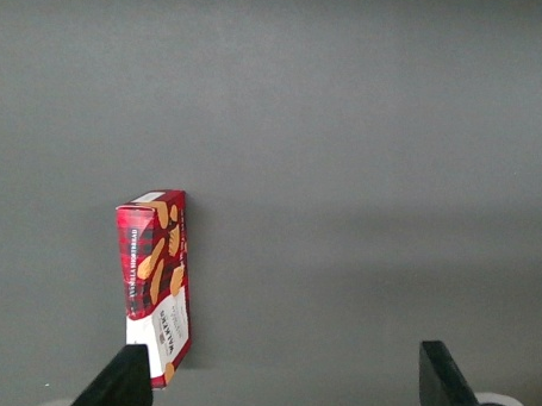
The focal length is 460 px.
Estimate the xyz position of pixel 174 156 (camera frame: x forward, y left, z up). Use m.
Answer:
(0.546, 0.110, 0.054)

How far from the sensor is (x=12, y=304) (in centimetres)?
59.1

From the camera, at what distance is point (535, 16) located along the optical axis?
48.8 centimetres

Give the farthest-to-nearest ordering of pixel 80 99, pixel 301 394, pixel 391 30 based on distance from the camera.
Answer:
pixel 301 394 → pixel 80 99 → pixel 391 30

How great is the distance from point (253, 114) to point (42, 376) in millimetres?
418

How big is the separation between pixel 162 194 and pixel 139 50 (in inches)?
6.44

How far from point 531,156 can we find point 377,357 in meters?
0.31

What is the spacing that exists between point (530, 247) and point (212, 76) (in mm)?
427

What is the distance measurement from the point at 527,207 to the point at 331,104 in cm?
26.4

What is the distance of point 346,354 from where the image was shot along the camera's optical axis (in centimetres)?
57.4

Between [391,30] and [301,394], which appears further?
[301,394]

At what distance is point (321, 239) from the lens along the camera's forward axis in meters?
0.55

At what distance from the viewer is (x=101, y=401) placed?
4.52 inches

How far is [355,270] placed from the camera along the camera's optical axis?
0.55 m

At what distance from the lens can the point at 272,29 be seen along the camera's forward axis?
0.51 metres

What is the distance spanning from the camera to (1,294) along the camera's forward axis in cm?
58.9

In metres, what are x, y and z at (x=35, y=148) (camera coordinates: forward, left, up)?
(0.557, 0.269, 0.063)

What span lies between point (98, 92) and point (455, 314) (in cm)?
49.9

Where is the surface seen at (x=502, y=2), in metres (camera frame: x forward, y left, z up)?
(0.488, -0.258, 0.224)

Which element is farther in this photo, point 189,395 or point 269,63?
point 189,395

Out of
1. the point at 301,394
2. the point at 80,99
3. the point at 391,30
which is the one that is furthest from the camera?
the point at 301,394

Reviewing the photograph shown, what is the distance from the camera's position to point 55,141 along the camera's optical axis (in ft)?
1.82

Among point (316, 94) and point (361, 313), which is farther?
point (361, 313)
